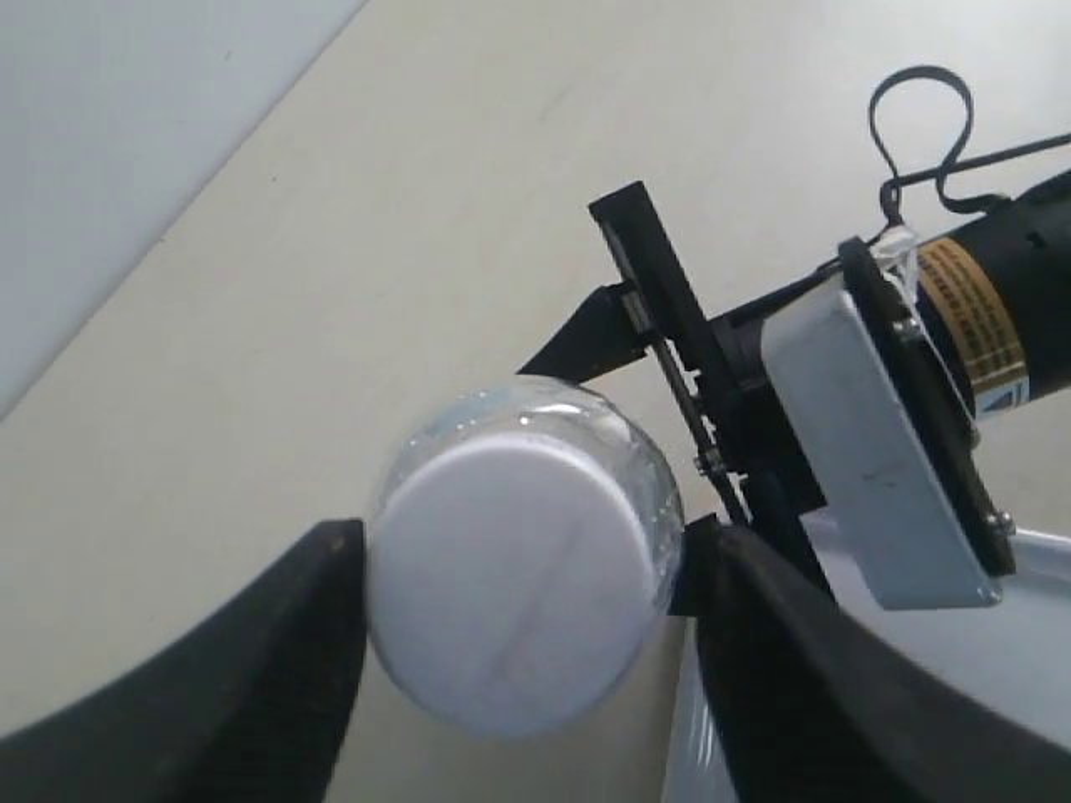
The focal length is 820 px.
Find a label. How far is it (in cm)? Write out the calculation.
Position in the image: (958, 285)
Edge pixels: (941, 239), (1011, 407)
Size in the image = √((1011 - 941)² + (407 - 239)²) = 182 px
Physical size ≈ 5.1 cm
Distance from the camera = focal length · physical size / size in the image = 820 · 5.1 / 182 = 23.0 cm
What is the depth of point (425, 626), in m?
0.10
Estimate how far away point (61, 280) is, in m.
0.39
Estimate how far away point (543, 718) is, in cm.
10.3
